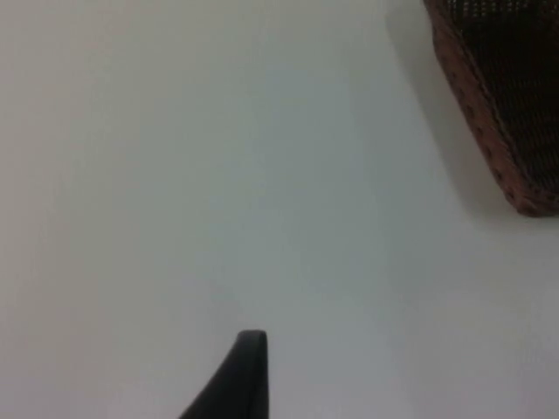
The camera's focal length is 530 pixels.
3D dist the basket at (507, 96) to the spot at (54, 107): 17.5 inches
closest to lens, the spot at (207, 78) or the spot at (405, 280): The spot at (405, 280)
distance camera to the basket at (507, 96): 21.7 inches
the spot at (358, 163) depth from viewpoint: 19.8 inches
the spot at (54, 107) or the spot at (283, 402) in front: The spot at (283, 402)
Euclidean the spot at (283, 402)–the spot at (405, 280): 5.6 inches
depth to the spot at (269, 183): 19.1 inches
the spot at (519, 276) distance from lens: 18.0 inches
